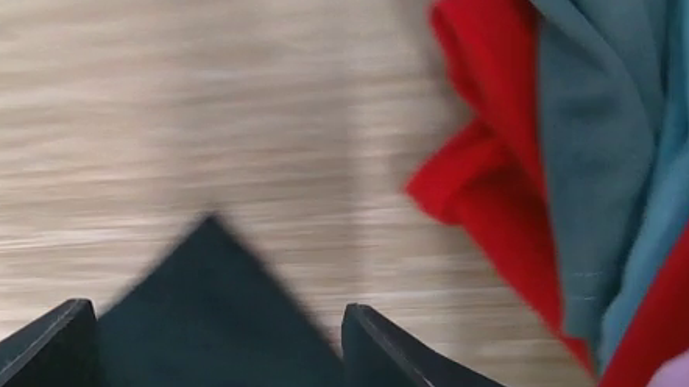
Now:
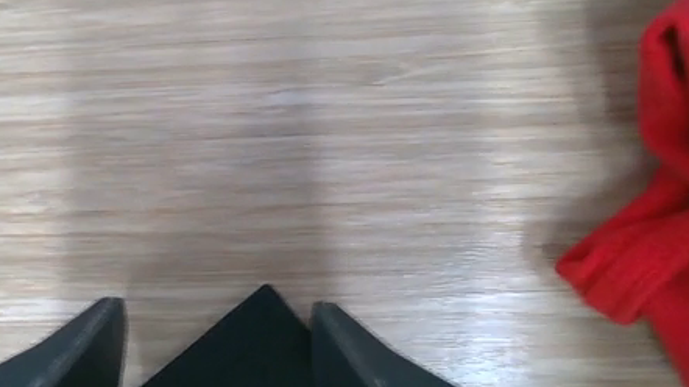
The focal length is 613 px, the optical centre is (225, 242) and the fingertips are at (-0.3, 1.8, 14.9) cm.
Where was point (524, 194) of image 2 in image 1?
[387, 133]
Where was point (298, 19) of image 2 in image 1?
[220, 17]
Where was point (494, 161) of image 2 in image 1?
[365, 111]
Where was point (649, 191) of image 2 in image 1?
[466, 127]
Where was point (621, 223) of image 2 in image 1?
[445, 153]
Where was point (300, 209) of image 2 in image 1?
[230, 156]
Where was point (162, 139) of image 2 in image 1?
[131, 112]
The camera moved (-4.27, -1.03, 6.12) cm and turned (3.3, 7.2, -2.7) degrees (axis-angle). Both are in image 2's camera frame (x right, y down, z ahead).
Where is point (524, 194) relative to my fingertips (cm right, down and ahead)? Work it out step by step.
In image 1: (387, 133)
Lens distortion: small
With the camera's turn undone = (387, 133) rotated by (-3.3, -7.2, 2.7) degrees = (310, 177)
Shift in x = 310 - 524 = -214 px
Pixels from centre = 310 - 225 = 85 px
Depth = (focal length * move right - pixels from centre * move ahead) / shift = (613 * (-4.27) - 85 * 6.12) / (-214) = (-2617.51 - 520.2) / (-214) = -3137.71 / (-214) = 14.7 cm
Right of the camera = (x - centre x) * depth / focal length = (524 - 225) * 14.7 / 613 = 7.2 cm
Down from the camera = (y - centre y) * depth / focal length = (194 - 242) * 14.7 / 613 = -1.2 cm
Offset = (right, down, depth) - fingertips = (7.2, -1.2, 14.7) - (-0.3, 1.8, 14.9) = (7.5, -3.0, -0.2) cm
Between the fingers? no
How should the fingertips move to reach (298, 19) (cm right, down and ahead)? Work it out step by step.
In image 1: (220, 17)
Lens distortion: small
With the camera's turn undone = (220, 17) rotated by (-3.3, -7.2, 2.7) degrees = (153, 53)
Shift in x = 153 - 298 = -145 px
Pixels from centre = 153 - 225 = -72 px
Depth = (focal length * move right - pixels from centre * move ahead) / shift = (613 * (-4.27) - (-72) * 6.12) / (-145) = (-2617.51 - (-440.64)) / (-145) = -2176.87 / (-145) = 15.0 cm
Right of the camera = (x - centre x) * depth / focal length = (298 - 225) * 15.0 / 613 = 1.8 cm
Down from the camera = (y - centre y) * depth / focal length = (19 - 242) * 15.0 / 613 = -5.5 cm
Offset = (right, down, depth) - fingertips = (1.8, -5.5, 15.0) - (-0.3, 1.8, 14.9) = (2.1, -7.3, 0.1) cm
Between the fingers? no
